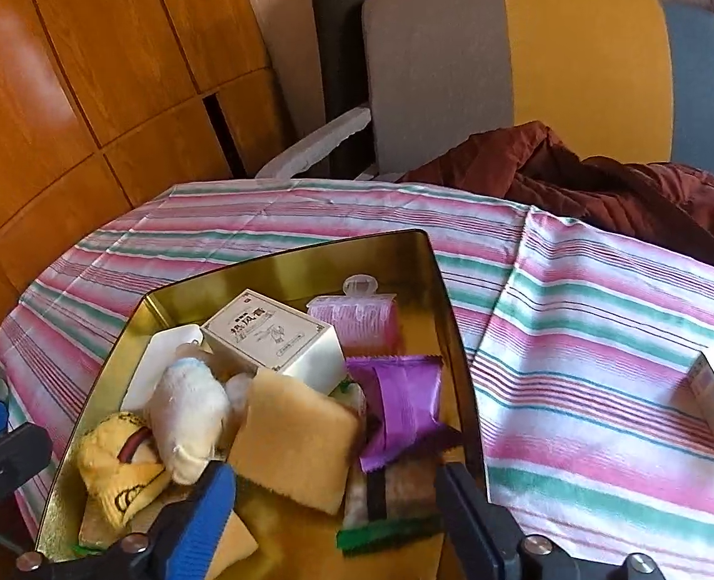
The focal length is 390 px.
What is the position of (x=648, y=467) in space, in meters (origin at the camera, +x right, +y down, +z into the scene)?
(0.185, 0.097, 0.169)

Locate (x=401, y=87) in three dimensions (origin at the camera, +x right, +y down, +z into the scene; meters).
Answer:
(0.117, -0.527, 0.891)

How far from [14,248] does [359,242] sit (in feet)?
2.741

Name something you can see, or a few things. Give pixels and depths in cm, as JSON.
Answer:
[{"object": "pink hair roller", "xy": [353, 317], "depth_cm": 26.6}, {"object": "gold tin tray", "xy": [452, 327], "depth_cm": 22.2}, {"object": "rolled grey sock", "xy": [185, 409], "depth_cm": 18.5}, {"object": "white carton", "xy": [274, 337], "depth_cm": 24.4}, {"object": "purple packet", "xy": [401, 409], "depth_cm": 17.9}, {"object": "dark red garment", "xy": [618, 183], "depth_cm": 42.4}]

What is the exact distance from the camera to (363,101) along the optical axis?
1.065m

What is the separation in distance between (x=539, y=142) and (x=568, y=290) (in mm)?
313

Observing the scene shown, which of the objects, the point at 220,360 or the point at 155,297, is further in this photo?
the point at 155,297

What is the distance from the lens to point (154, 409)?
200 mm

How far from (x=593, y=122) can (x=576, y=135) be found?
0.179 feet

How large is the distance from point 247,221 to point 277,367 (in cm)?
34.9

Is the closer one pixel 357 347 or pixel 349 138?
pixel 357 347

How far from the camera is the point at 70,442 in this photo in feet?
0.687

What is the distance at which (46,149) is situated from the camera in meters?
0.653

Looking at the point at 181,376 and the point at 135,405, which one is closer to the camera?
the point at 181,376

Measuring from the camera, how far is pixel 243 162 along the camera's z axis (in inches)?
47.95

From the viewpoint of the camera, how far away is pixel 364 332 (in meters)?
0.261

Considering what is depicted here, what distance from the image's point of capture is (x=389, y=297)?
279mm

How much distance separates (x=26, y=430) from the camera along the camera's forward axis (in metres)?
0.092
